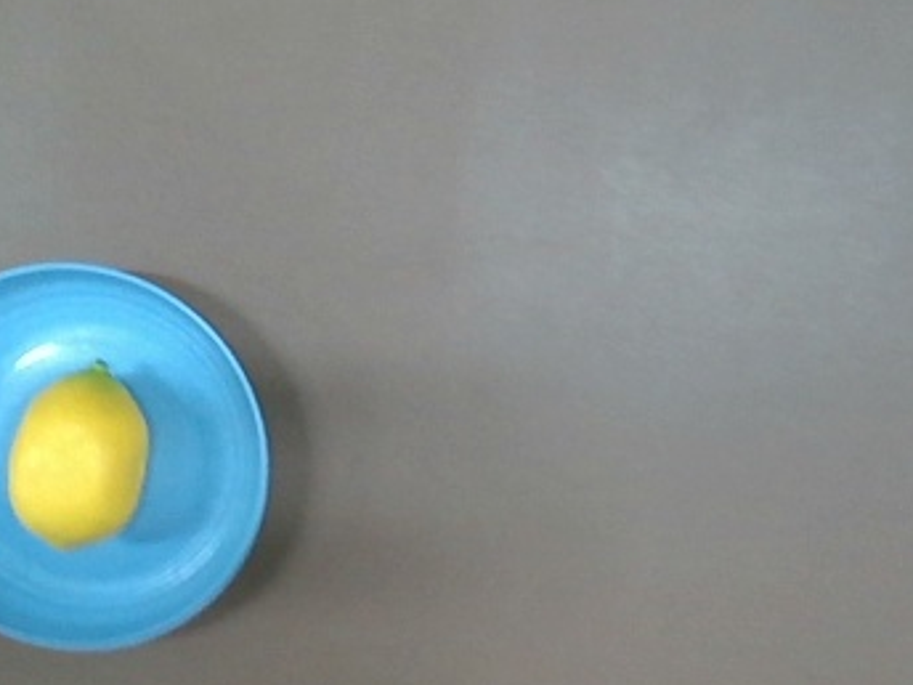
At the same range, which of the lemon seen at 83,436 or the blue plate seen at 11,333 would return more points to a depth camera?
the blue plate

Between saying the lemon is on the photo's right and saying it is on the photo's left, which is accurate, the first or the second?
the second

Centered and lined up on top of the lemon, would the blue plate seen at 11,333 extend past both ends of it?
yes

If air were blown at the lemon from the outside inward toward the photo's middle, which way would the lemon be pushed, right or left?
right

